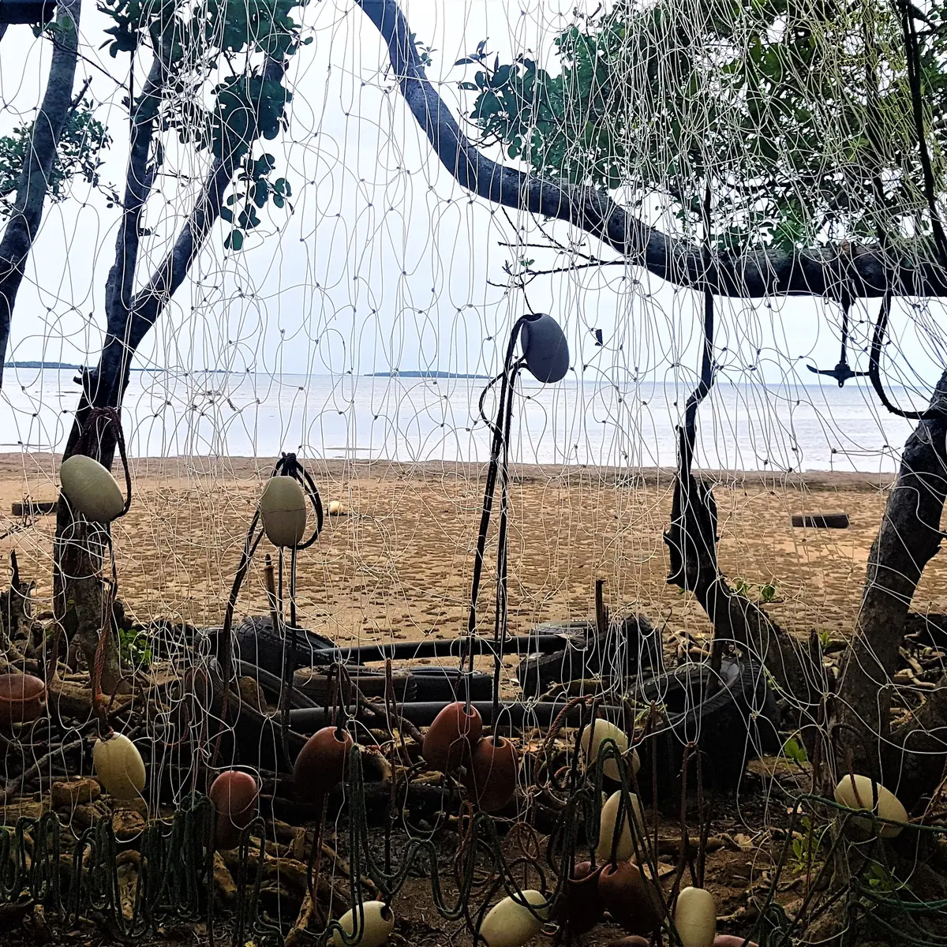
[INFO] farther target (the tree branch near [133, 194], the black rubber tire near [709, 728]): black rubber tire
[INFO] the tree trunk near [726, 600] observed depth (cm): 360.7
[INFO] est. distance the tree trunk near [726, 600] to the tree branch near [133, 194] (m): 1.839
